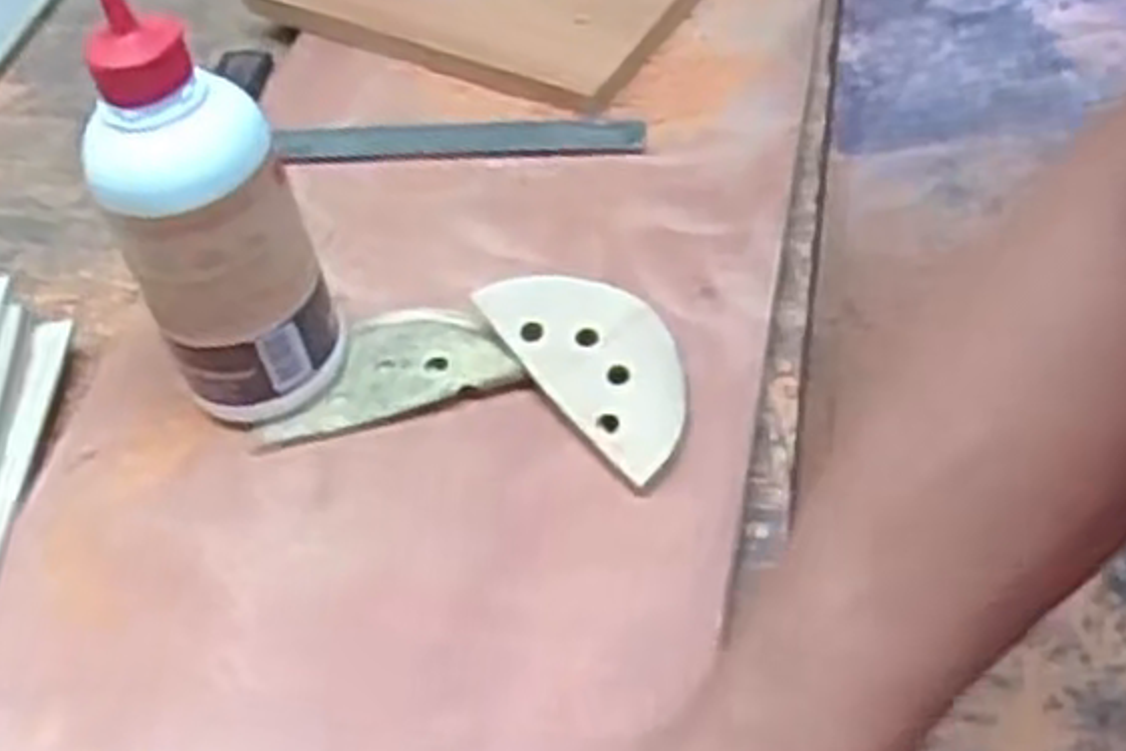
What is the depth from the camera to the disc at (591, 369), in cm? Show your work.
Edge pixels: (482, 287), (658, 479)
Actual size across the view ~ 11.5 cm
Apparent size = sqrt((658 - 482)**2 + (479 - 287)**2) = 260 px
Focal length ~ 1430 px
Depth = focal length * actual size / apparent size = 1430 * 11.5 / 260 = 63.2 cm
